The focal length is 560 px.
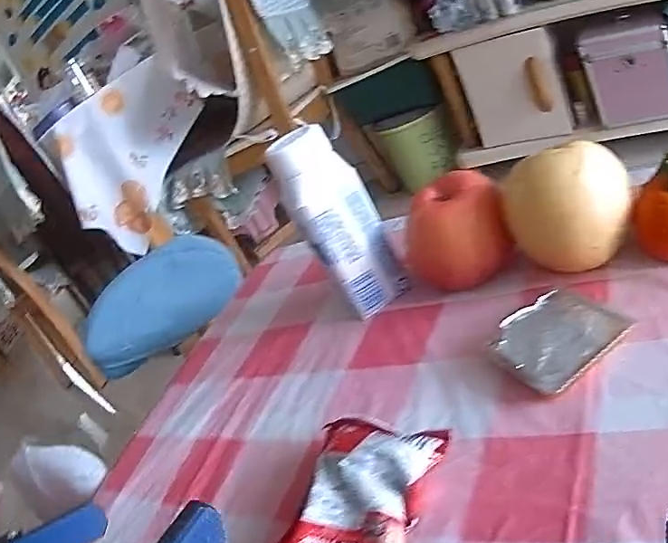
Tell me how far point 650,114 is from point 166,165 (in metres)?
1.184

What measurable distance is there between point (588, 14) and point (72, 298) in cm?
170.3

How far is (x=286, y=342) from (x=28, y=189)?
1.186 meters

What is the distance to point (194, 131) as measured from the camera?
1.480 m

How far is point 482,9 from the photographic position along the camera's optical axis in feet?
3.802

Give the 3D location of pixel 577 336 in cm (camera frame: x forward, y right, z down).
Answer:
(25.4, 12.0, 3.0)

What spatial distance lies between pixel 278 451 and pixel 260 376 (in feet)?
0.277

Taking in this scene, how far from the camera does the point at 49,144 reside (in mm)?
1261

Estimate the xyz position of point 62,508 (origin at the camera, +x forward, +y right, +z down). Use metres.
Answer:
(0.440, -0.264, 0.203)

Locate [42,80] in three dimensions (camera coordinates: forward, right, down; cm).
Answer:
(230.5, -142.4, -93.6)

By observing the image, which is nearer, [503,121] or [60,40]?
[503,121]

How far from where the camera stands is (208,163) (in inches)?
56.83

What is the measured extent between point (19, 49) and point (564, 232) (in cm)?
279.7

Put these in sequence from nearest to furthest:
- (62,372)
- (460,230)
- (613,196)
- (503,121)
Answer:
(613,196) < (460,230) < (503,121) < (62,372)

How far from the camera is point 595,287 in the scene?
11.38 inches

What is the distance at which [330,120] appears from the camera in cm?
154.3

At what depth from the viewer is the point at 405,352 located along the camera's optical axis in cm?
32.9

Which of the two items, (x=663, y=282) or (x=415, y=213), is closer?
(x=663, y=282)

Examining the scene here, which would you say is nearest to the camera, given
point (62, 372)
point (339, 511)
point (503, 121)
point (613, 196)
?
point (339, 511)

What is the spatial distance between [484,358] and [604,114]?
109.0cm

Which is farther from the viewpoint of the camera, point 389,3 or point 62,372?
point 62,372

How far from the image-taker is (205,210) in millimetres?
1562

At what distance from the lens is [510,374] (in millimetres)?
270
